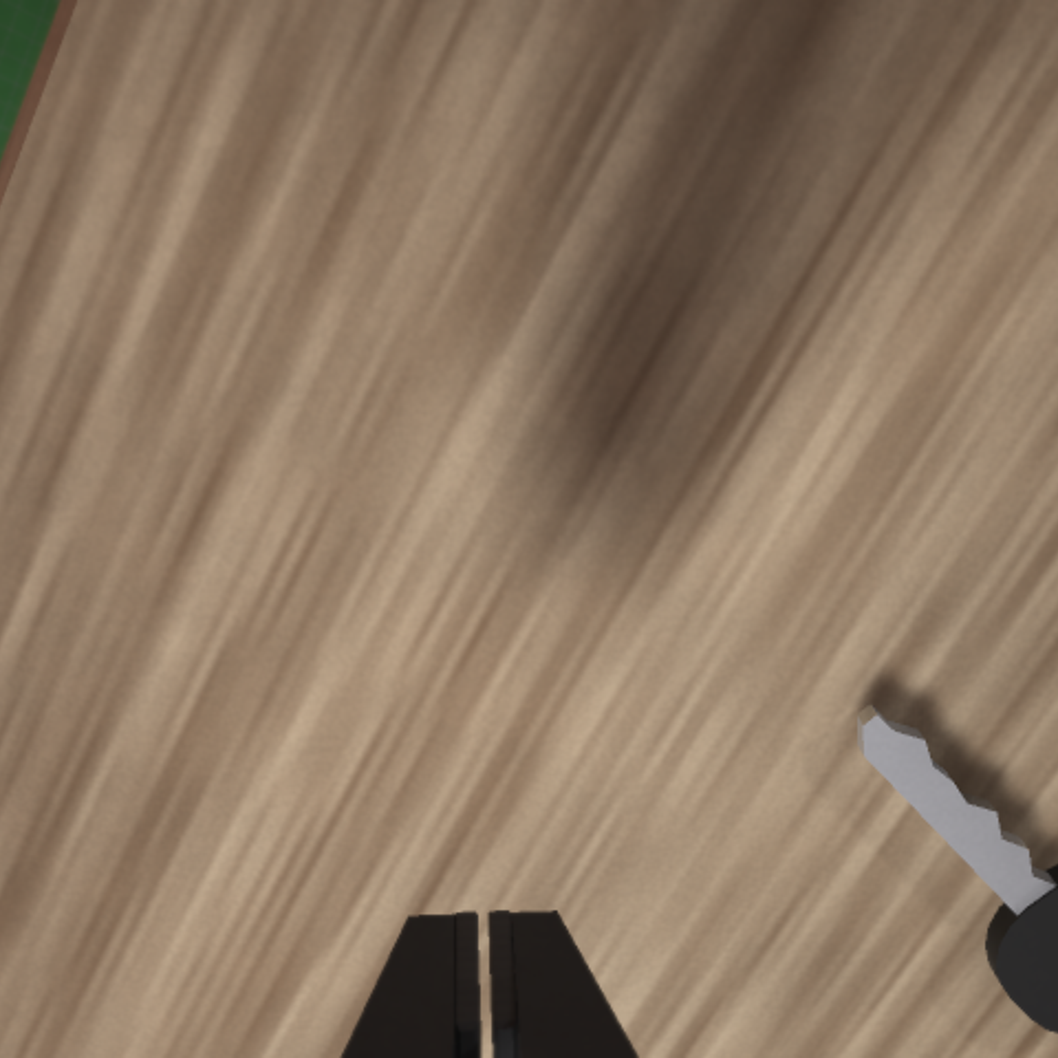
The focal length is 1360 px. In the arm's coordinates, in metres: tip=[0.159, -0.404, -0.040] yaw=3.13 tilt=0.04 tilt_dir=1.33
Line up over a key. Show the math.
Key: at (1050, 911)
Where the gripper would land: (481, 802)
Error right in the image ≈ 0.067 m
Error up in the image ≈ -0.014 m
Image right, in the arm's axes = (cos(yaw), sin(yaw)) = (cos(3.13), sin(3.13)) = (-1.000, 0.012)
Image up, in the arm's axes = (-sin(yaw), cos(yaw)) = (-0.012, -1.000)
Move = error right × image right + error up × image up = 0.067 × (-1.000, 0.012) + (-0.014) × (-0.012, -1.000) = (-0.067, 0.015) m
Target = tip + move = (0.159, -0.404) + (-0.067, 0.015) = (0.092, -0.389) m
Distance to move = √((-0.067)² + 0.015²) = 0.069 m
Lined up before the move (within 0.02 m)? 0.069 ≥ 0.02, so no
